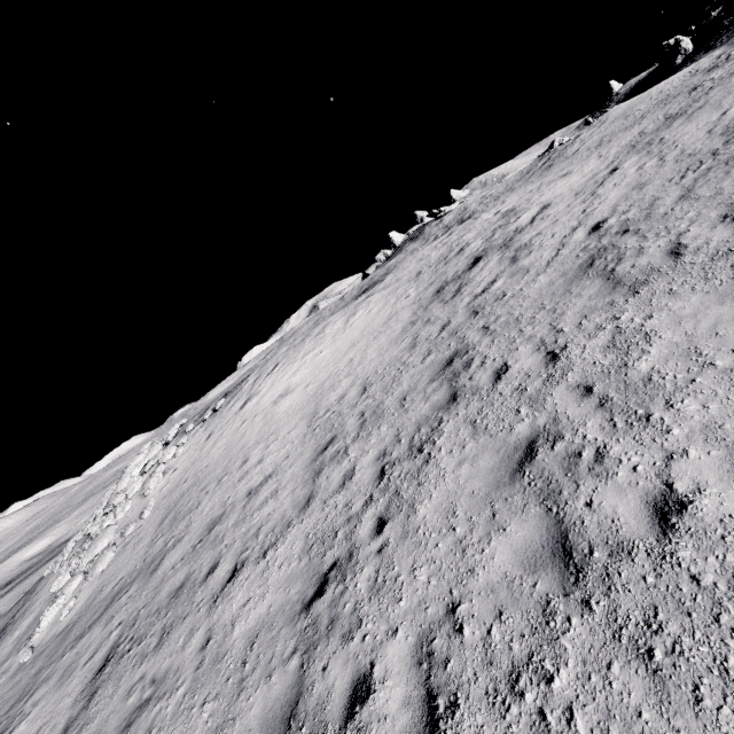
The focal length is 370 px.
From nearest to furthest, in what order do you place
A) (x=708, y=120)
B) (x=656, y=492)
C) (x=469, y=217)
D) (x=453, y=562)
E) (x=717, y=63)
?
(x=656, y=492) < (x=453, y=562) < (x=708, y=120) < (x=717, y=63) < (x=469, y=217)

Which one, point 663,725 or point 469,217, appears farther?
point 469,217

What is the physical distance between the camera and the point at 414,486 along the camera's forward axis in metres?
6.70

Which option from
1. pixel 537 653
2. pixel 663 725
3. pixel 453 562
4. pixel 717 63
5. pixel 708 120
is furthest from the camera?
pixel 717 63

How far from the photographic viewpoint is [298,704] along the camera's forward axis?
4.84m

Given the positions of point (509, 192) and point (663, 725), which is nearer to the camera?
point (663, 725)

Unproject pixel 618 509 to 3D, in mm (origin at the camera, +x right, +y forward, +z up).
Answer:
(2875, 4191, -1631)

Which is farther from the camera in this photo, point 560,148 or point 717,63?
point 560,148

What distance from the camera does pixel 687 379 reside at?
493cm

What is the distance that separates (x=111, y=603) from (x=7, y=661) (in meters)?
7.16

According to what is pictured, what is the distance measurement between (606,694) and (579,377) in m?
4.35

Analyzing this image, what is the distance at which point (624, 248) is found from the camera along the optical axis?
8.63 m

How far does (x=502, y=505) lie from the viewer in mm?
5215

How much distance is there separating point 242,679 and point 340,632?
1.97m

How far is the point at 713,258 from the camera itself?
643 cm

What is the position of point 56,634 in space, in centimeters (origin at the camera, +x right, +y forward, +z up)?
(-1055, 1248, -911)

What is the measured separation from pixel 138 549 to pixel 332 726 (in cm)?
1189

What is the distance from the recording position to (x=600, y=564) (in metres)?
3.88

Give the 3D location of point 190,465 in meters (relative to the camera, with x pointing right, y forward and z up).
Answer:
(-7.64, 15.92, -4.25)

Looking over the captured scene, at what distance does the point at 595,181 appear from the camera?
14.4 m

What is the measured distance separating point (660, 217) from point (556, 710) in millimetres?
10068

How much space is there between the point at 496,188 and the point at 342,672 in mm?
40009

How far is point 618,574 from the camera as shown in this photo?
3721 mm
